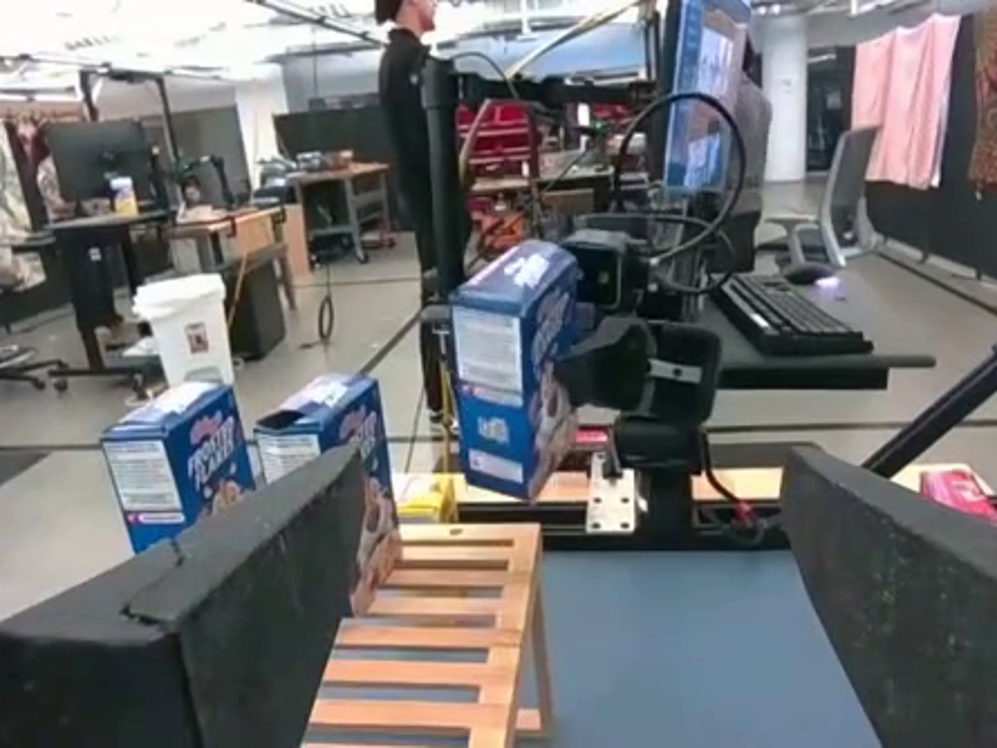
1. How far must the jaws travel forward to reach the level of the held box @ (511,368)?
Close to 0.270 m.
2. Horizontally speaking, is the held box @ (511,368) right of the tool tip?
No.
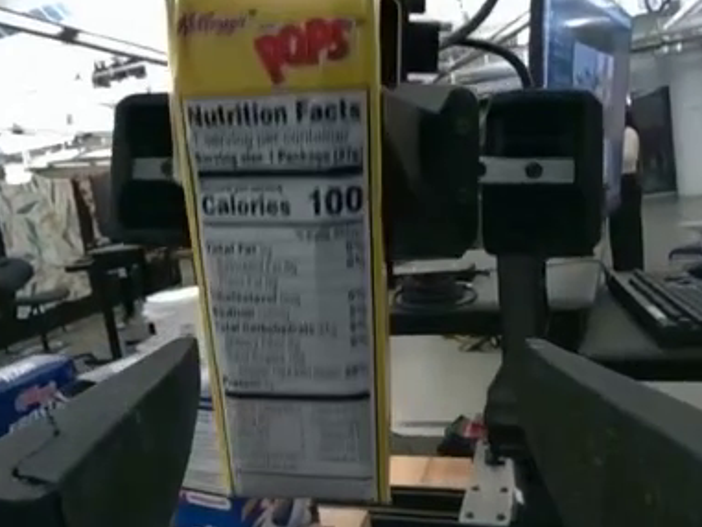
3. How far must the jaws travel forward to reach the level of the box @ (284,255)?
Close to 0.019 m.
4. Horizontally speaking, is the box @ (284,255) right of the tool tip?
No.
